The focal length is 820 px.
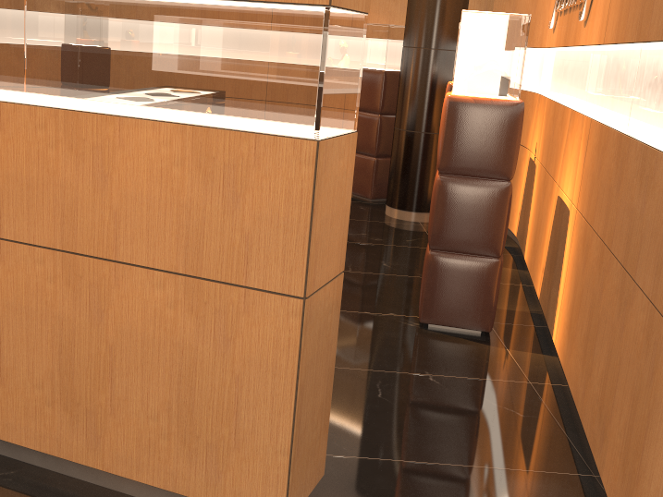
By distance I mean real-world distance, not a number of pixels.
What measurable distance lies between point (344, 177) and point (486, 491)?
4.94 feet

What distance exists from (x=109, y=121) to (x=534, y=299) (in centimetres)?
424

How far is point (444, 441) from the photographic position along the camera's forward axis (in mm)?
3845

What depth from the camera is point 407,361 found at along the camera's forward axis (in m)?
4.76

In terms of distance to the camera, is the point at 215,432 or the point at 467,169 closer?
the point at 215,432

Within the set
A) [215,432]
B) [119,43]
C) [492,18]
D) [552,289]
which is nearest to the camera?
[119,43]

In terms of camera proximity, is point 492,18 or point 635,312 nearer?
point 635,312

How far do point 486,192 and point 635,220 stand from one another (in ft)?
5.75

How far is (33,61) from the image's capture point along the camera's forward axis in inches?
111

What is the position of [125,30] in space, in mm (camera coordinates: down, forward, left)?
(-728, 2676, 685)

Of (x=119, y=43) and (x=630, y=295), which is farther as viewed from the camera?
(x=630, y=295)

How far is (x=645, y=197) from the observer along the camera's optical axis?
3.25 meters

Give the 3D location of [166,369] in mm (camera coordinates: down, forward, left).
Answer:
(431, 2889, 584)

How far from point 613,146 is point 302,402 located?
210 centimetres

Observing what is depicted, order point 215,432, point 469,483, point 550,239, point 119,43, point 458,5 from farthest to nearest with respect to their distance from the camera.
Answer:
point 458,5 > point 550,239 > point 469,483 > point 215,432 > point 119,43

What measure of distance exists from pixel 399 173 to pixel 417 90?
87 centimetres

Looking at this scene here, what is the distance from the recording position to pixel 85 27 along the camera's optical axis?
272 cm

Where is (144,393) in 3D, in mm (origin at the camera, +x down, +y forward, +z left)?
(527, 2942, 676)

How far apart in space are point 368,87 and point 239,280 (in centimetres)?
691

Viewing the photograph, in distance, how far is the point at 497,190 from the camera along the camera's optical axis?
508 cm

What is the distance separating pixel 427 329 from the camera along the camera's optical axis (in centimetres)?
535

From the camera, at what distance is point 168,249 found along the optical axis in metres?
2.79

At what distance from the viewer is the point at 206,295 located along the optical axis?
9.10 ft
